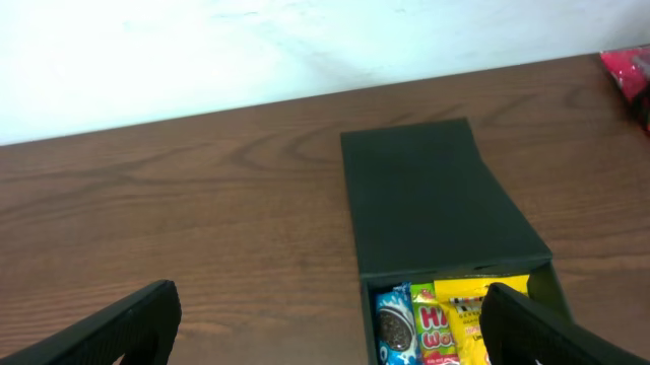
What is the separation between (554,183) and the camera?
1.509ft

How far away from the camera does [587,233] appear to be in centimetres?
42.5

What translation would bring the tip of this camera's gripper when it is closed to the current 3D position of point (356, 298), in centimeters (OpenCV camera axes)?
(3.8, 11.1, 31.8)

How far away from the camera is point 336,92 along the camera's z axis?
0.57 meters

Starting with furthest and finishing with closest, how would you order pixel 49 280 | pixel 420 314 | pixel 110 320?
1. pixel 49 280
2. pixel 420 314
3. pixel 110 320

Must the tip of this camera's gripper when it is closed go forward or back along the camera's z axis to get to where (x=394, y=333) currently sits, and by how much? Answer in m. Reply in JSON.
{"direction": "forward", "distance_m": 0.254}

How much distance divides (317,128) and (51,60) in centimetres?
41.2

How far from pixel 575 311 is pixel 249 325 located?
0.39m

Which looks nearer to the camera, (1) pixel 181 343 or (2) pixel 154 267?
(1) pixel 181 343

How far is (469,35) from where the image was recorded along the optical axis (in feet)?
1.71

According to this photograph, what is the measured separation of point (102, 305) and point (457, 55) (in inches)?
25.62

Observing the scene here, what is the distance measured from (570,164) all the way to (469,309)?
28.3 cm

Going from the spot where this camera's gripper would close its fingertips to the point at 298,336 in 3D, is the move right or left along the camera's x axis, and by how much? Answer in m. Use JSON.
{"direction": "left", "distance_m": 0.034}

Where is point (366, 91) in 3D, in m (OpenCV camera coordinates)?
(0.066, -0.156, 0.563)

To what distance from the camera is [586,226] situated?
42.9cm

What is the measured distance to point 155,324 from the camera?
84 mm

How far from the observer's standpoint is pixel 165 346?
89 millimetres

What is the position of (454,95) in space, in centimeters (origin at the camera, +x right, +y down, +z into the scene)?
(21.0, -14.4, 54.4)

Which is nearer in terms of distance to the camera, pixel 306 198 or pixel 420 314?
pixel 420 314

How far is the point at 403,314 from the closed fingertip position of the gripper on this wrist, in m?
0.29

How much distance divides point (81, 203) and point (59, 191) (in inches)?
2.07

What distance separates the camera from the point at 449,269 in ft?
1.14

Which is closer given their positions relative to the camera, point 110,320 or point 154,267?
point 110,320

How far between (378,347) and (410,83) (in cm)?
41.5

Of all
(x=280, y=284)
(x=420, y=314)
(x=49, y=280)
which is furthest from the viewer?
(x=49, y=280)

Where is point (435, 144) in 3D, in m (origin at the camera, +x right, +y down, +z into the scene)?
(0.163, -0.058, 0.498)

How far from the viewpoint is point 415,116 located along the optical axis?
53.1 cm
